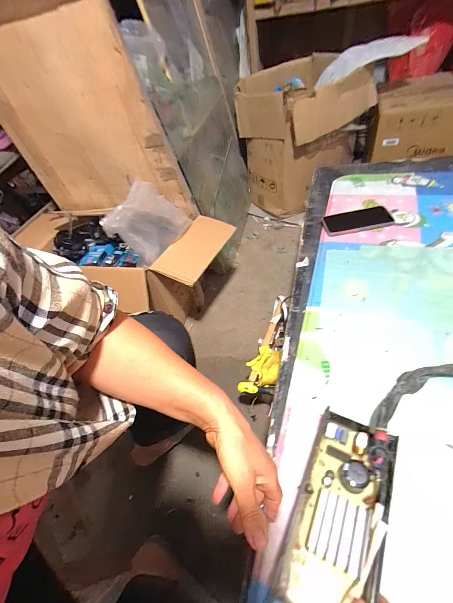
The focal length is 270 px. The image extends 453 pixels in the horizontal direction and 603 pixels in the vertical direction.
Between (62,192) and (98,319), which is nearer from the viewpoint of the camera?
(98,319)

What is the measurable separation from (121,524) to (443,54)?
6.631ft

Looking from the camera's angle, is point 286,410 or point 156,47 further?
point 156,47

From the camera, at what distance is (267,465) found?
0.295m

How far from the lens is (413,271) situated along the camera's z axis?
53.8 cm

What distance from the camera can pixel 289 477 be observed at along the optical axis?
368 mm

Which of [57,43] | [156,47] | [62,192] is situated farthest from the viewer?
[62,192]

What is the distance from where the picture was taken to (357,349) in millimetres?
459

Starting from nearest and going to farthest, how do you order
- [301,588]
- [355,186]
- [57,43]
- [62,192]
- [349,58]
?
1. [301,588]
2. [57,43]
3. [355,186]
4. [62,192]
5. [349,58]

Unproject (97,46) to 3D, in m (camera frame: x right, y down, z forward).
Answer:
(-0.262, -0.518, 0.545)

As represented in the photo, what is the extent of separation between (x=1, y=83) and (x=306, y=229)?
831 mm

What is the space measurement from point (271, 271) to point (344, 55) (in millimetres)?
855

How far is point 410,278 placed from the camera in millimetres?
528

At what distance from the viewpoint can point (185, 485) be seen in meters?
0.641

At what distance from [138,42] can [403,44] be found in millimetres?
859

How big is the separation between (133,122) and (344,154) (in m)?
0.834

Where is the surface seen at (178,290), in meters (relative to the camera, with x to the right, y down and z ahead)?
(-0.152, -0.037, 0.854)

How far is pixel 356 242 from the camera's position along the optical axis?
626mm

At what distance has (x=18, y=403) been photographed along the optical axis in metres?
0.199

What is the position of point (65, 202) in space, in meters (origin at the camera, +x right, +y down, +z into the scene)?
(-0.550, -0.339, 0.917)

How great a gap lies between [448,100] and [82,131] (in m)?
1.128

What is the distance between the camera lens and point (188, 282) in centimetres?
66.6

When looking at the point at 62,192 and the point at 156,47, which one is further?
the point at 62,192
